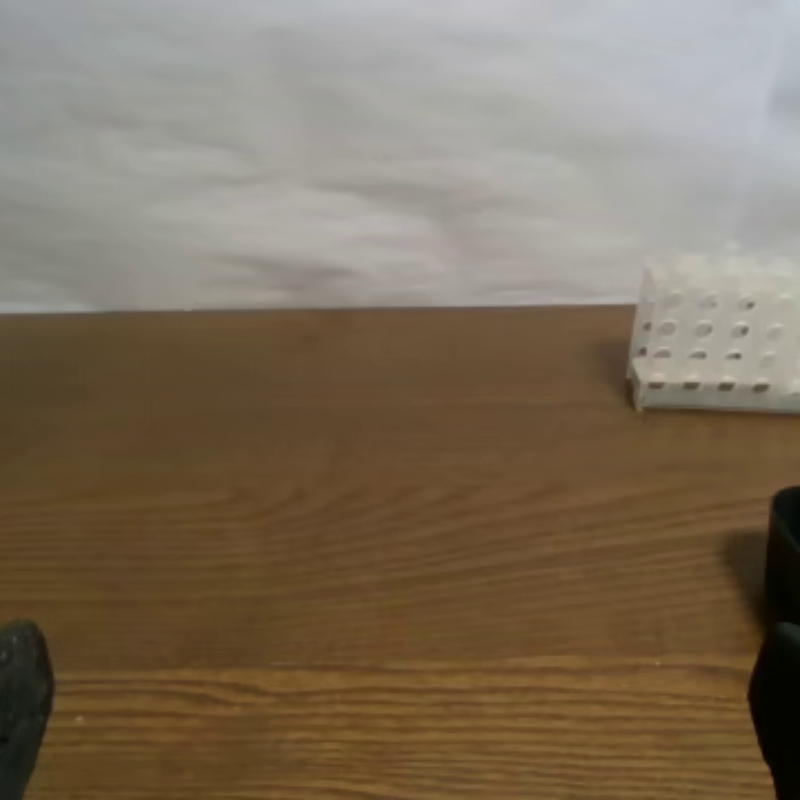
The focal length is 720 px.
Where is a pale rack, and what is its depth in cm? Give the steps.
Location: (770, 334)
Edge pixels: (791, 411), (799, 260)
Span in the image = √((799 − 791)² + (411 − 260)²) = 151 px
Real span ≈ 9.8 cm
Depth = focal length × real span / span in the image = 720 × 9.8 / 151 = 46.7 cm
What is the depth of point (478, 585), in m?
0.344
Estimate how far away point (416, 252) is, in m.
0.614
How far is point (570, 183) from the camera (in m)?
0.584
